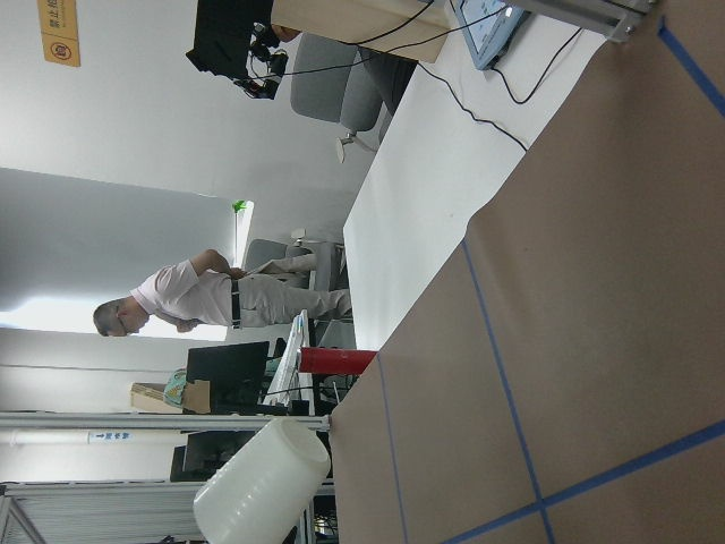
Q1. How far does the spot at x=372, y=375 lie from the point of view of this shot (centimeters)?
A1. roughly 116.1 cm

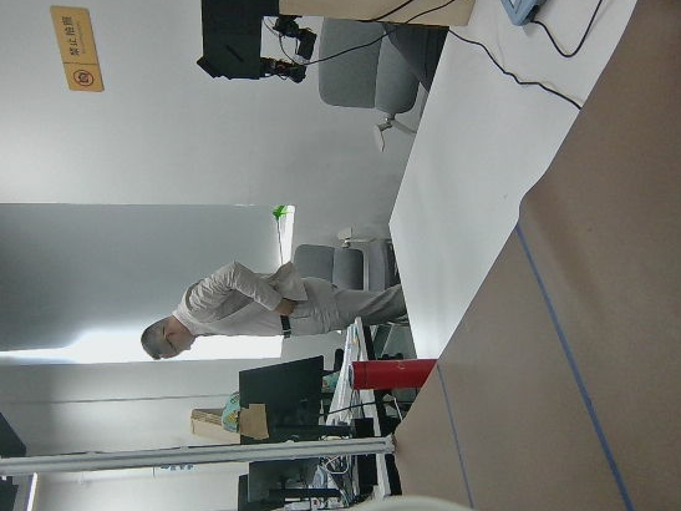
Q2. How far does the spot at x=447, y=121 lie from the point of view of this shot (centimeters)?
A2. roughly 132.7 cm

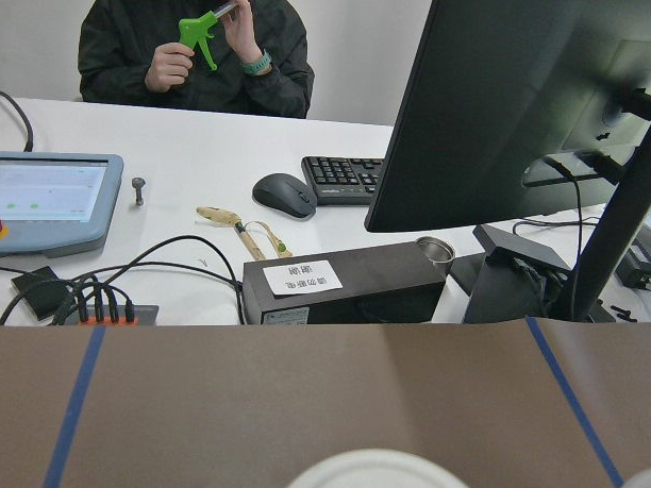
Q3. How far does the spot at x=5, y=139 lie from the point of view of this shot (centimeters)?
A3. roughly 82.5 cm

